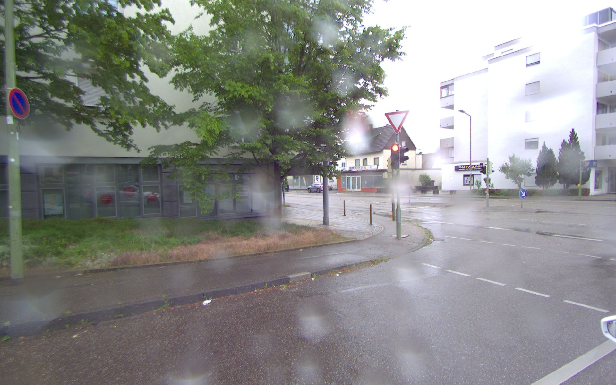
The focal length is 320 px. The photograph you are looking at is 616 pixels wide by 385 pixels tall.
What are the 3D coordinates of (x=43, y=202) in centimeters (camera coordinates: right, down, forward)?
(-804, 23, 953)

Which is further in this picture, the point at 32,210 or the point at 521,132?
the point at 521,132

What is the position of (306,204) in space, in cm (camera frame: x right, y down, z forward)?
(-34, 83, 2730)

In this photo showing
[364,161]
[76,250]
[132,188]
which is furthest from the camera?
[364,161]

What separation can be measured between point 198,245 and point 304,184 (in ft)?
192

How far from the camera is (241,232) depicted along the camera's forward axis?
8635 millimetres

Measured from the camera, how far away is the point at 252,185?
523 inches

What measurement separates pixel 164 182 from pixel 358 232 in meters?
7.16

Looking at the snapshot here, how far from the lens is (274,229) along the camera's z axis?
8.67 metres

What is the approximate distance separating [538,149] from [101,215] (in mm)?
34845

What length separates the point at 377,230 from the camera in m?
12.2

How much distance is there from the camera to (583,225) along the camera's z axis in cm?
1317

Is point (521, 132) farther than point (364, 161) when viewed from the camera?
No

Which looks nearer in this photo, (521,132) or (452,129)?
(521,132)

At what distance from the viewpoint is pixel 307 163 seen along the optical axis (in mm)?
10248

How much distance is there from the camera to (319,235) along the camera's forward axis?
945 cm

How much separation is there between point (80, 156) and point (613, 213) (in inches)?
931

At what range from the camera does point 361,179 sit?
52.1m

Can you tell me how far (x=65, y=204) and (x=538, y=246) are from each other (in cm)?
1426

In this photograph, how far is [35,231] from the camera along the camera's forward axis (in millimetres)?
6483

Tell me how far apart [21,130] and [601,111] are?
4017cm

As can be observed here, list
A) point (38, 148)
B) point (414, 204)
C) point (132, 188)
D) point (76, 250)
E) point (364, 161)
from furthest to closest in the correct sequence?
point (364, 161) > point (414, 204) > point (132, 188) > point (38, 148) > point (76, 250)

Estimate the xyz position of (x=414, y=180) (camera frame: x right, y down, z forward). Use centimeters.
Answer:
(1671, -222, 5043)
